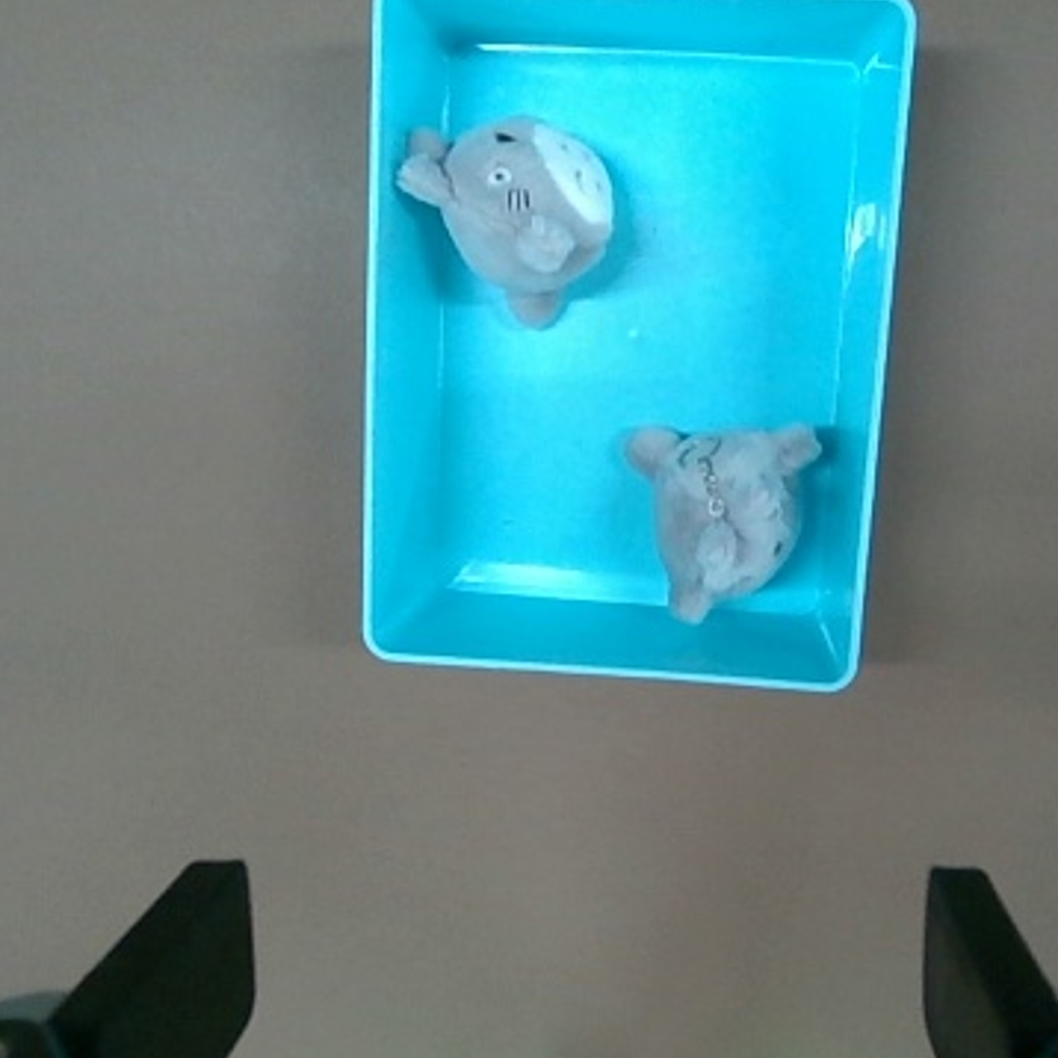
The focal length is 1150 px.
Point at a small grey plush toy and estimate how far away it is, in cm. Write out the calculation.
Location: (521, 193)
Opposite edges: (463, 137), (587, 268)
Size in pixels = √((587 − 463)² + (268 − 137)²) = 180 px
Actual size ≈ 8.5 cm
Distance from the camera = focal length × actual size ÷ size in pixels = 1150 × 8.5 ÷ 180 = 54.3 cm
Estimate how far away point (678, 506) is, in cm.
57.7
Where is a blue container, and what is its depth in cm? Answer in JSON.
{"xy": [740, 110], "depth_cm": 60.9}
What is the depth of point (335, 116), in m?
0.618
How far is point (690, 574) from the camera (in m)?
0.578
